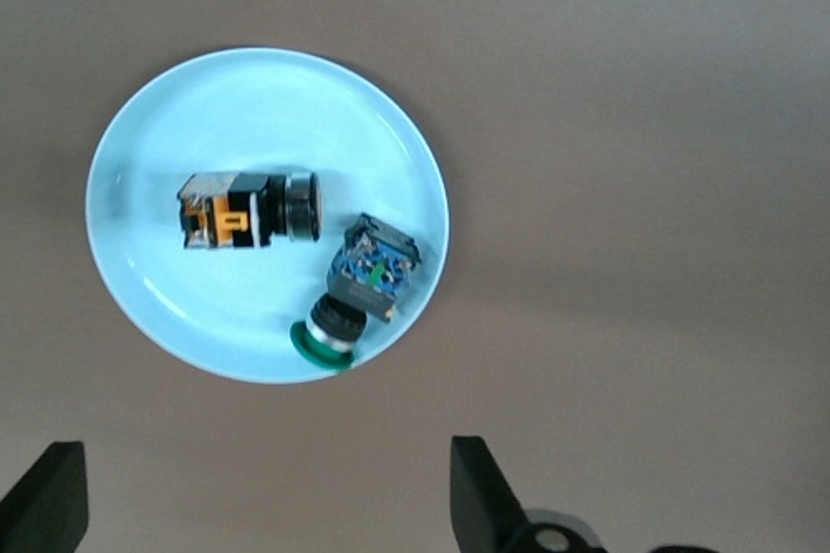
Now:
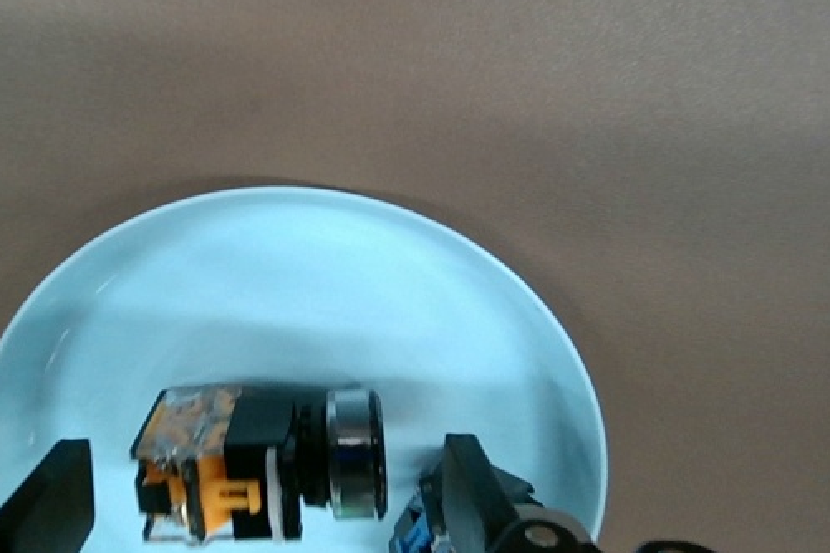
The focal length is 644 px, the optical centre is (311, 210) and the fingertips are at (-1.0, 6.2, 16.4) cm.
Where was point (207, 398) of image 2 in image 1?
[219, 176]
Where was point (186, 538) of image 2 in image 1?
[207, 246]
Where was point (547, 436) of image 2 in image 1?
[418, 210]
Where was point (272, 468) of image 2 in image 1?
[253, 205]
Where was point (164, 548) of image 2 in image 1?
[194, 253]
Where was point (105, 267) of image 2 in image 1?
[159, 97]
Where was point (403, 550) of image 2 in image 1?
[333, 270]
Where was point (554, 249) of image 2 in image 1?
[425, 94]
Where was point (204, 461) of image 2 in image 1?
[217, 200]
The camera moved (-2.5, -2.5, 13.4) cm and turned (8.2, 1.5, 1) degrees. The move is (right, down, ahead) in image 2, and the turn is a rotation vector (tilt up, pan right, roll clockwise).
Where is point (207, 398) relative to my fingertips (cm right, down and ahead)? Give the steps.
Same point in image 1: (219, 176)
Lens distortion: small
Without the rotation = (219, 176) rotated by (-8.2, -1.5, -1) degrees = (202, 270)
Shift in y = 270 - 398 = -128 px
Pixels from centre = 270 - 210 = 60 px
Depth = (focal length * move down - pixels from centre * move ahead) / shift = (644 * (-2.5) - 60 * 13.4) / (-128) = (-1610 - 804) / (-128) = -2414 / (-128) = 18.9 cm
Right of the camera = (x - centre x) * depth / focal length = (207 - 311) * 18.9 / 644 = -3.1 cm
Down from the camera = (y - centre y) * depth / focal length = (398 - 210) * 18.9 / 644 = 5.5 cm
Offset = (right, down, depth) - fingertips = (-3.1, 5.5, 18.9) - (-1.0, 6.2, 16.4) = (-2.1, -0.7, 2.5) cm
Between the fingers? no
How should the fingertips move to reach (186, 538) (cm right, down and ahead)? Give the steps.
Same point in image 1: (207, 246)
Lens distortion: small
Without the rotation = (207, 246) rotated by (-8.2, -1.5, -1) degrees = (189, 342)
Shift in y = 342 - 538 = -196 px
Pixels from centre = 342 - 210 = 132 px
Depth = (focal length * move down - pixels from centre * move ahead) / shift = (644 * (-2.5) - 132 * 13.4) / (-196) = (-1610 - 1768.8) / (-196) = -3378.8 / (-196) = 17.2 cm
Right of the camera = (x - centre x) * depth / focal length = (186 - 311) * 17.2 / 644 = -3.3 cm
Down from the camera = (y - centre y) * depth / focal length = (538 - 210) * 17.2 / 644 = 8.8 cm
Offset = (right, down, depth) - fingertips = (-3.3, 8.8, 17.2) - (-1.0, 6.2, 16.4) = (-2.3, 2.6, 0.8) cm
Between the fingers? no
